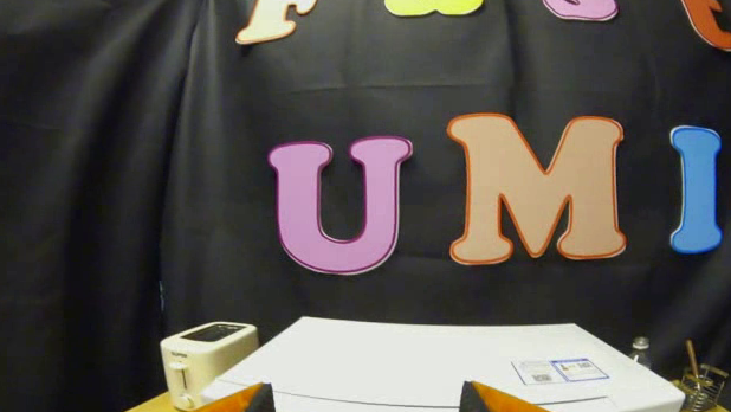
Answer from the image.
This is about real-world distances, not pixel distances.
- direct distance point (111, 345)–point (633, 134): 124.2 centimeters
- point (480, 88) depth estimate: 68.7 centimeters
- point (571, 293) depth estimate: 61.2 centimeters
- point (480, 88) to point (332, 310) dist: 57.4 centimeters
